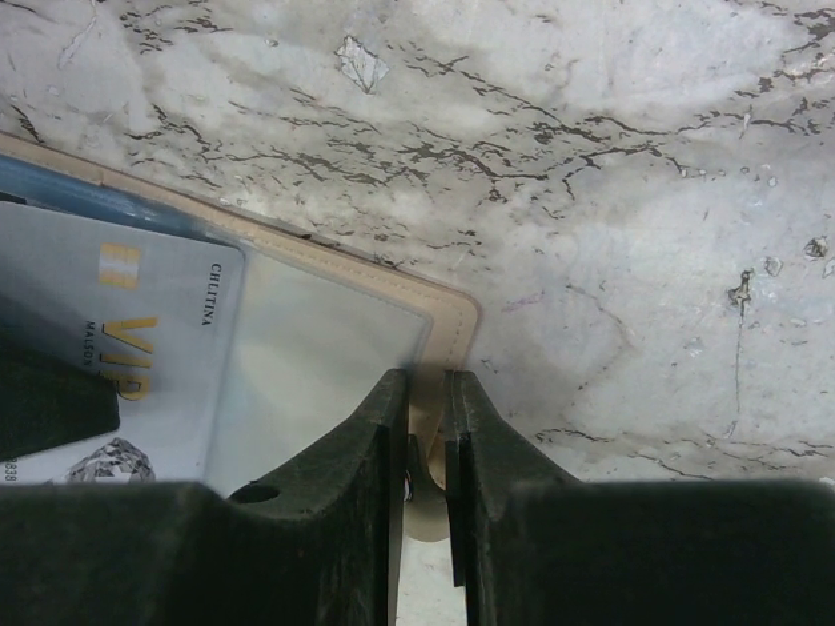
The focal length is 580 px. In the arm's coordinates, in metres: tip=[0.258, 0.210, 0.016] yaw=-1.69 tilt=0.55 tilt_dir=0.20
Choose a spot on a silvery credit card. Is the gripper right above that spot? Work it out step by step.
Silvery credit card: pixel (112, 296)
Going straight down, the gripper lands at: (432, 374)
Gap right in the image ≈ -0.078 m
Gap up in the image ≈ 0.023 m
Image right, in the arm's axes = (cos(yaw), sin(yaw)) = (cos(-1.69), sin(-1.69)) = (-0.119, -0.993)
Image up, in the arm's axes = (-sin(yaw), cos(yaw)) = (0.993, -0.119)
Move = gap right × image right + gap up × image up = -0.078 × (-0.119, -0.993) + 0.023 × (0.993, -0.119) = (0.032, 0.075) m
Goal = tip + move = (0.258, 0.210) + (0.032, 0.075) = (0.290, 0.285) m
Distance to move = √(0.032² + 0.075²) = 0.082 m
Lined up (within 0.02 m)? 0.082 ≥ 0.02, so no
